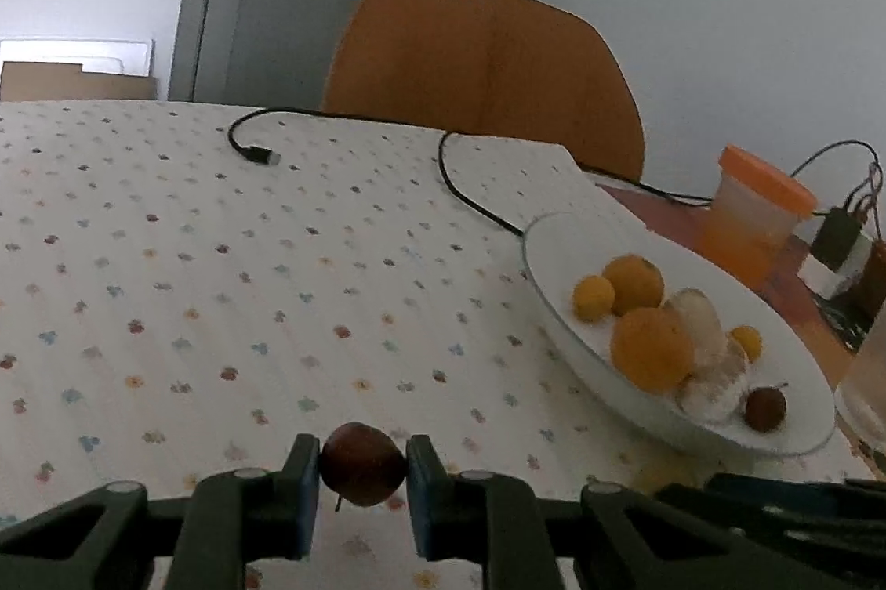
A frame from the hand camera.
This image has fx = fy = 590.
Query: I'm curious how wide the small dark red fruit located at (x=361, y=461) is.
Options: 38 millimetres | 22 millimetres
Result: 22 millimetres
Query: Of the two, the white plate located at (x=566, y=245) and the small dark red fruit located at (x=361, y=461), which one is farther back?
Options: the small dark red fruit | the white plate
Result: the white plate
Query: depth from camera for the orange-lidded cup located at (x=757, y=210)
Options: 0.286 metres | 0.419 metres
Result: 0.419 metres
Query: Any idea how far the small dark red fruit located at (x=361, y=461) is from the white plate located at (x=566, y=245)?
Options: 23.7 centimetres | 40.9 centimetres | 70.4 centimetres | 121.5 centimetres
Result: 23.7 centimetres
